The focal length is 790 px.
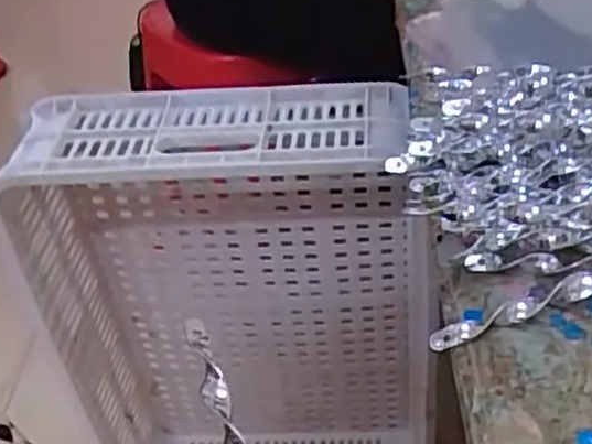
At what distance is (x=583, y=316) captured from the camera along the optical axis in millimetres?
425

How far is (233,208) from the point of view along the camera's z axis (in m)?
0.932

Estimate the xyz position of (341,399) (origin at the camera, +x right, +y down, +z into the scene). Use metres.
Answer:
(0.066, 0.262, 1.143)

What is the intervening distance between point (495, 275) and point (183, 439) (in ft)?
2.821

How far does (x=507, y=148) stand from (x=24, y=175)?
1.463 feet

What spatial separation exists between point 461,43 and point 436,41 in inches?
1.59

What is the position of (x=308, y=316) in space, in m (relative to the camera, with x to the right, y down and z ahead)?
(0.016, 0.126, 1.039)

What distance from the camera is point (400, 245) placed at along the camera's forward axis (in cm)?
95.8

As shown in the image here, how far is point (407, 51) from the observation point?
77.9cm

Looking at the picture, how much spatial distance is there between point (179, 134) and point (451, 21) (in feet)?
1.020

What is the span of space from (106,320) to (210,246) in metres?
0.191

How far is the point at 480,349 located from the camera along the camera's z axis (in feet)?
1.344

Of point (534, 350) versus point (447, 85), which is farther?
point (447, 85)

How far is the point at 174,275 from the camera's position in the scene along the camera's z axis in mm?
1011

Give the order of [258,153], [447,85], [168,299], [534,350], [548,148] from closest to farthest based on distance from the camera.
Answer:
[534,350] → [548,148] → [447,85] → [258,153] → [168,299]

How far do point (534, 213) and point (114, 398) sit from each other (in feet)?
2.584

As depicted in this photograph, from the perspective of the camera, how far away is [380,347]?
1.069m

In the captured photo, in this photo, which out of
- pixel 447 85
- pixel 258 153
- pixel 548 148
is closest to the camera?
pixel 548 148

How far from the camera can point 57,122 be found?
0.838 meters

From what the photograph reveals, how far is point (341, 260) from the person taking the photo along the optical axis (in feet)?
3.187

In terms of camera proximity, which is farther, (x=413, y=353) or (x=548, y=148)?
(x=413, y=353)

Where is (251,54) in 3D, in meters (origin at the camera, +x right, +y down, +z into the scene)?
(-0.067, -0.257, 1.250)

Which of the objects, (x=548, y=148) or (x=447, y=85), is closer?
(x=548, y=148)
